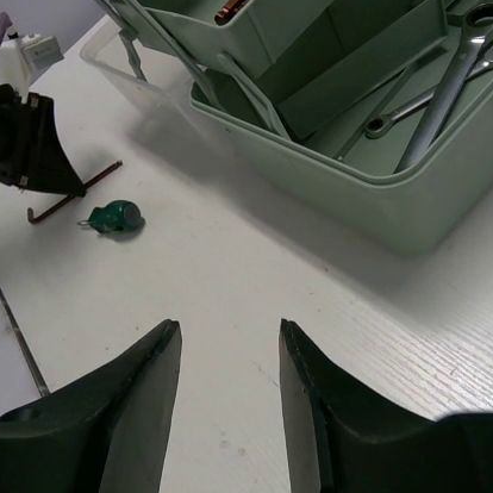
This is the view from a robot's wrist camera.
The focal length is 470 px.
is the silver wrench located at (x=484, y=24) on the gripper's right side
yes
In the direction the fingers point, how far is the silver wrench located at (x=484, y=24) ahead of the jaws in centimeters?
35 cm
